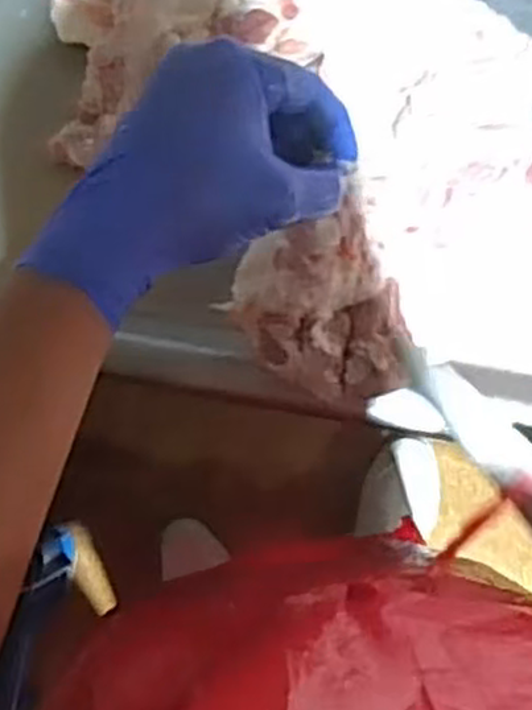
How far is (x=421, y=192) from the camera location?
55.0cm

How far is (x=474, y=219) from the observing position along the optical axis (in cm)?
55.9

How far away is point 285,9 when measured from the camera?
0.55 m

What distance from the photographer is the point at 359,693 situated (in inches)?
13.72

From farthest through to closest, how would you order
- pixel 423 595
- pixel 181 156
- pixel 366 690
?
1. pixel 423 595
2. pixel 181 156
3. pixel 366 690

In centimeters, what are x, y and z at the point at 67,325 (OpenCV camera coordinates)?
(-8.2, -1.2, 37.9)

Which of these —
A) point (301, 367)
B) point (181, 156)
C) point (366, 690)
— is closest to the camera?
point (366, 690)

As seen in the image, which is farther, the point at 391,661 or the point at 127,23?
the point at 127,23

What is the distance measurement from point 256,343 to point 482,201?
156 millimetres

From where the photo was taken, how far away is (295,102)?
1.322 feet

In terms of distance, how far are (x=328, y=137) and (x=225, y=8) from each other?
0.560ft

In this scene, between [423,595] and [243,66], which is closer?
[243,66]

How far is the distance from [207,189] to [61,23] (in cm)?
26.9

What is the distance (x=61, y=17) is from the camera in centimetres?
59.1

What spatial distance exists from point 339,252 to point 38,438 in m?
0.19

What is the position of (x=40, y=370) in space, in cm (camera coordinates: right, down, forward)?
(-9.1, 0.6, 37.0)

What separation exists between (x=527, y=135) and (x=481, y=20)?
7.9cm

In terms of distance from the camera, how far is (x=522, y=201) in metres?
0.57

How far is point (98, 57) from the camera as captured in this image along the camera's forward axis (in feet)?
1.85

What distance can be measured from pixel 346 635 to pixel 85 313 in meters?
0.17

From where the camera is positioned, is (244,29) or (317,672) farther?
(244,29)

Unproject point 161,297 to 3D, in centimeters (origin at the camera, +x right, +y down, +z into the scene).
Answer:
(-6.7, -3.7, 59.8)

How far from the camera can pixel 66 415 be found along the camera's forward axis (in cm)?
38.3
